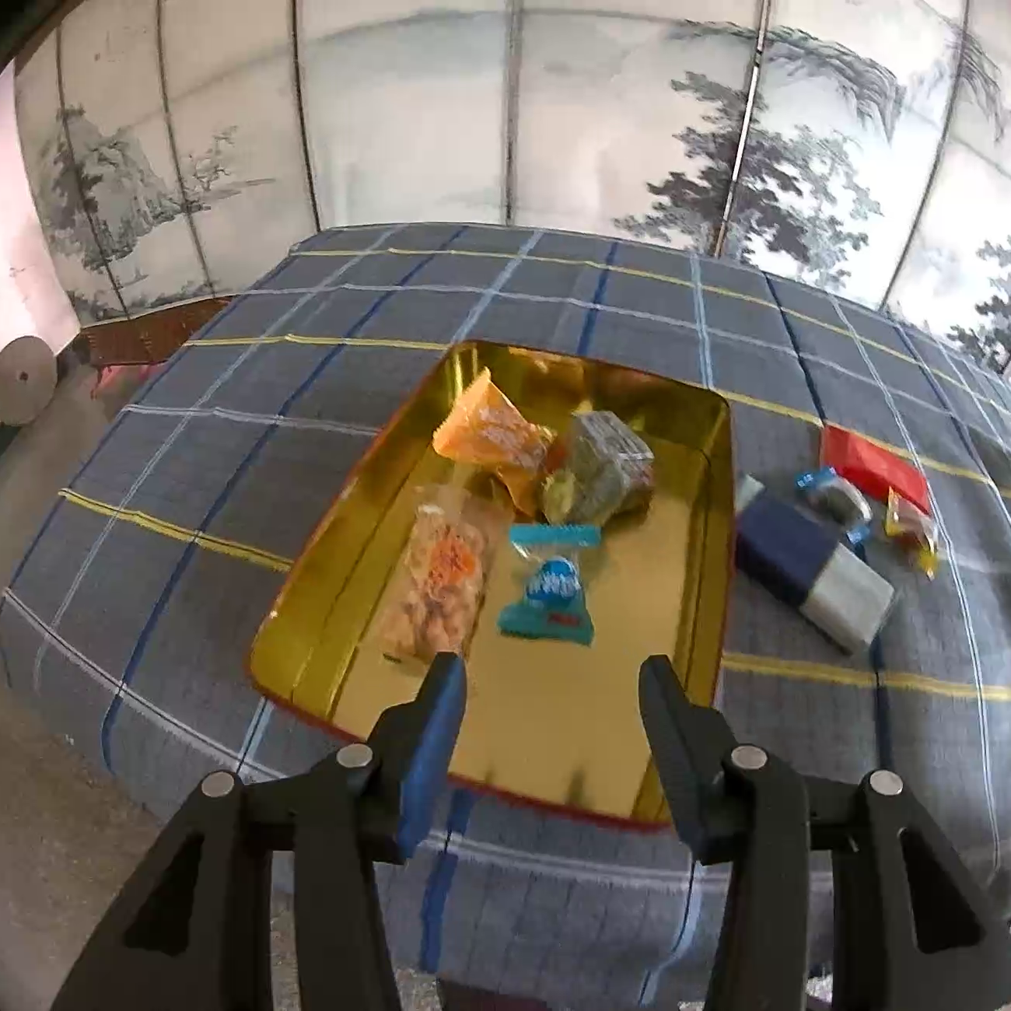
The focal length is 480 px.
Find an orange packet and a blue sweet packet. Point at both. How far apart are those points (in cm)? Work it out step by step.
Orange packet: pixel (494, 436), depth ~ 26.0 cm
Blue sweet packet: pixel (552, 588), depth ~ 20.9 cm
Gap across the image ~ 8.5 cm
Depth gap = 26.0 - 20.9 = 5.1 cm
Total distance = sqrt(gap across the image**2 + depth gap**2) = sqrt(8.5**2 + 5.1**2) = 9.9 cm
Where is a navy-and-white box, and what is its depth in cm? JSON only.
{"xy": [809, 572], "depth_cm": 23.4}
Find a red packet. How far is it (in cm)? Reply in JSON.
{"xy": [875, 467], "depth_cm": 29.2}
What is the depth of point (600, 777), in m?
0.186
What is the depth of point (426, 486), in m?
0.252
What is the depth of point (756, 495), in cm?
26.4
